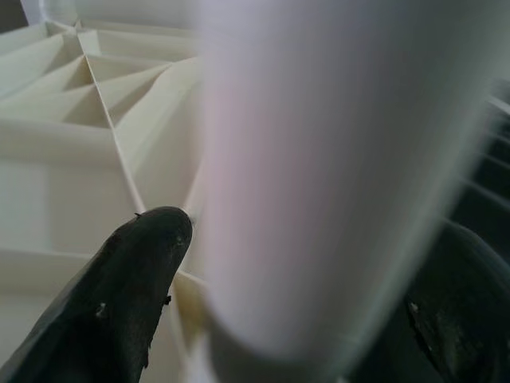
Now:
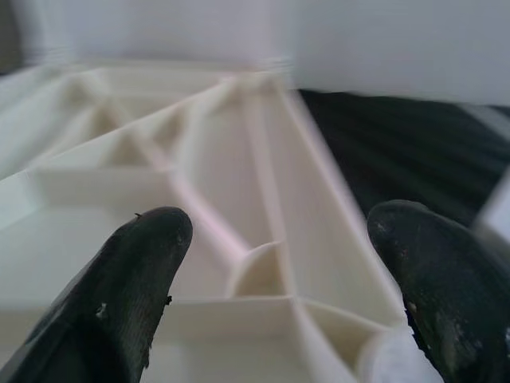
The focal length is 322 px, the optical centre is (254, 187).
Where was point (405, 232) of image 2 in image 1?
on the gripper
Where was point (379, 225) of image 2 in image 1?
on the gripper
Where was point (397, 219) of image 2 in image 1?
on the gripper
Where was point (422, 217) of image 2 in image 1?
on the gripper
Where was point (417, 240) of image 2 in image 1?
on the gripper
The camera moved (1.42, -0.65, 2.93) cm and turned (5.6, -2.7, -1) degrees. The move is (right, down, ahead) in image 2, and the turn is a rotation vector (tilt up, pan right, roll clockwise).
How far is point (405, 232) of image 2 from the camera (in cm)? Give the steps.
Match in image 1: it moves with the camera, so can't triangulate
Depth: about 8.2 cm
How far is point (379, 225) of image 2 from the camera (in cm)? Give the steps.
Match in image 1: it moves with the camera, so can't triangulate
Depth: about 9.2 cm
